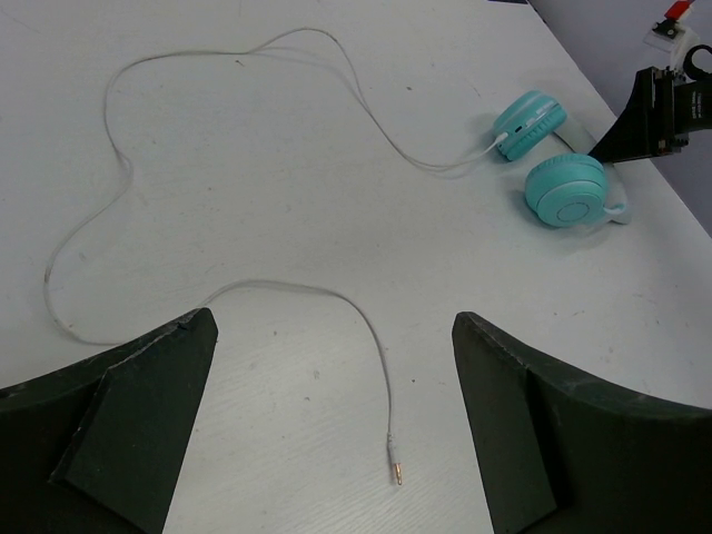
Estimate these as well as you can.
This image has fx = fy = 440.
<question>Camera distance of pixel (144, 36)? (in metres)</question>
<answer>0.422</answer>
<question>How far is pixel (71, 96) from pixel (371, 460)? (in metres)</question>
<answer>0.384</answer>
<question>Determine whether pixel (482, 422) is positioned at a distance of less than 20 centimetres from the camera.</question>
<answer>yes</answer>
